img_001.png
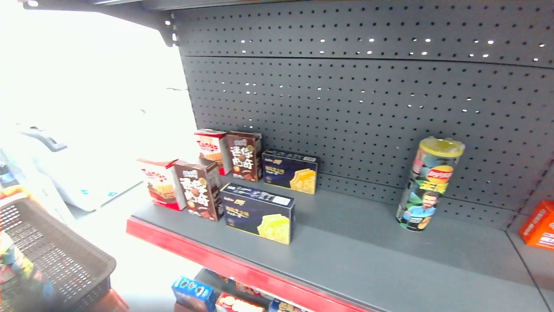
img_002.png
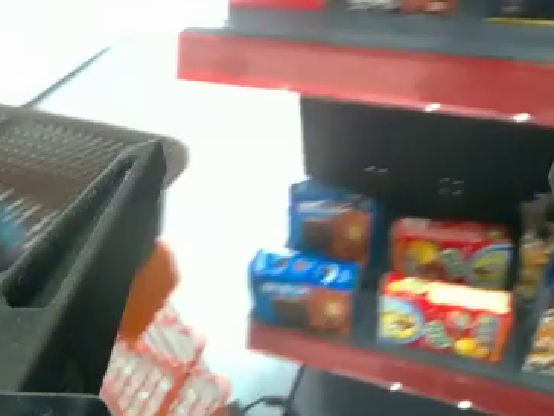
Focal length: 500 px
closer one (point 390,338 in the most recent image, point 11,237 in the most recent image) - point 11,237 in the most recent image
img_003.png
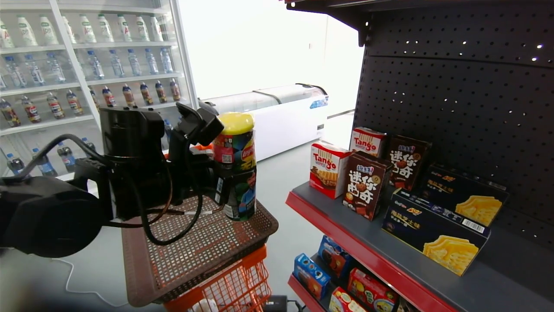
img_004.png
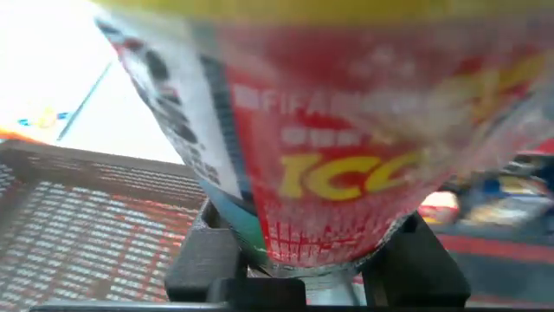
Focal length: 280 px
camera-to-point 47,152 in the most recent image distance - 435 millimetres
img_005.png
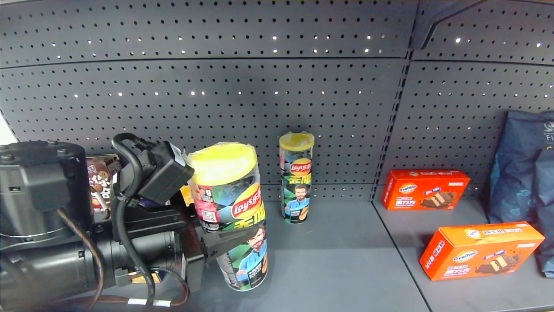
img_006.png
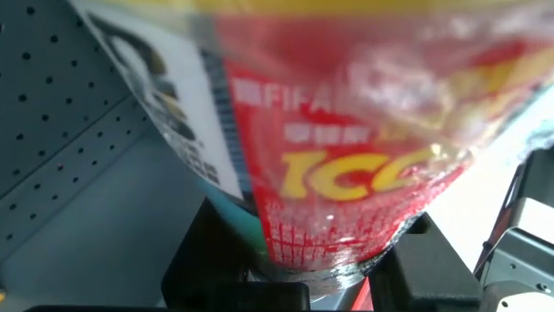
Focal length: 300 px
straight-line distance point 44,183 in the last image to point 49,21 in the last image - 146 millimetres
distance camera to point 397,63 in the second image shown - 357 millimetres
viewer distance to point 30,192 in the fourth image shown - 482 millimetres
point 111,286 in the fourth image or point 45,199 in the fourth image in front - point 111,286 in the fourth image
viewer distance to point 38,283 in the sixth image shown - 264 millimetres
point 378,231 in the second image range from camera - 708 millimetres
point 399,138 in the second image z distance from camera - 677 millimetres
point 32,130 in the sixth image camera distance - 258 millimetres
